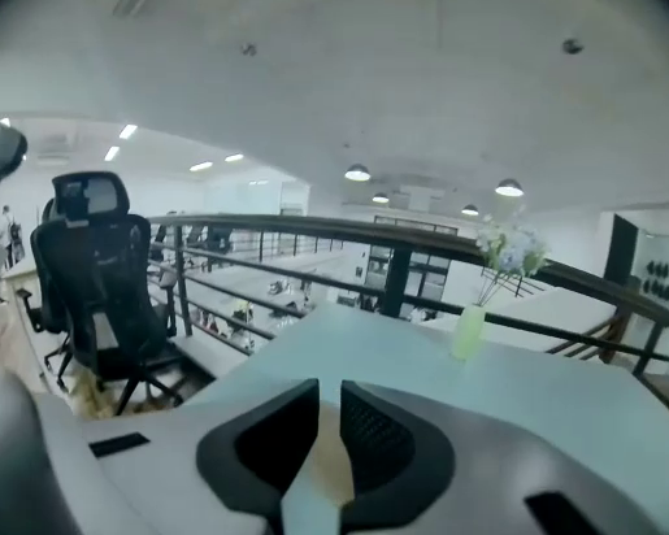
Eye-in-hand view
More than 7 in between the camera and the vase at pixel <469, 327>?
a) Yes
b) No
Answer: a
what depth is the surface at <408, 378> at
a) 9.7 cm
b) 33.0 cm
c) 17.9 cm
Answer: b
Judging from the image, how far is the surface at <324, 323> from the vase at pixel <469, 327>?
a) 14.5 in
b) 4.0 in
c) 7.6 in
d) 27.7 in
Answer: a
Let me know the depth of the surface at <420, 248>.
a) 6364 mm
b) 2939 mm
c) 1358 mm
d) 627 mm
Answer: d
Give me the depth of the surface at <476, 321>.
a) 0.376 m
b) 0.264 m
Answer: a
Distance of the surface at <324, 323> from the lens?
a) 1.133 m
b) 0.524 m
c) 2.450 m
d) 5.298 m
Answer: b
